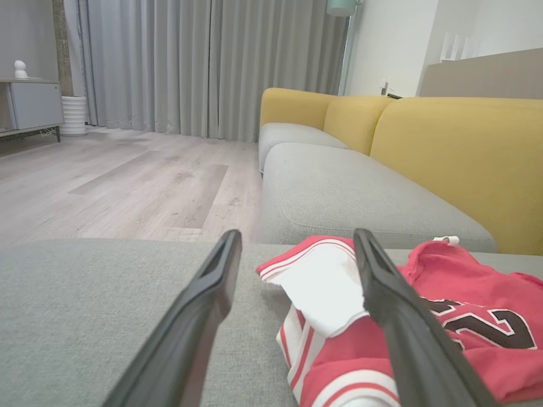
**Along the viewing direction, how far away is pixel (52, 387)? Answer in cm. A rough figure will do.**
~19 centimeters

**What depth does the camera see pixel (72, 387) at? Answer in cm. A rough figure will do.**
~19 centimeters

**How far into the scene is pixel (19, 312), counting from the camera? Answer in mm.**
~254 millimeters

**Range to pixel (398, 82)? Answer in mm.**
~1951 millimeters

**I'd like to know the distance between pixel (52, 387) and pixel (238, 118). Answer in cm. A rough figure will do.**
~356 centimeters

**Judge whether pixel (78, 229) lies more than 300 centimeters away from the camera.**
no

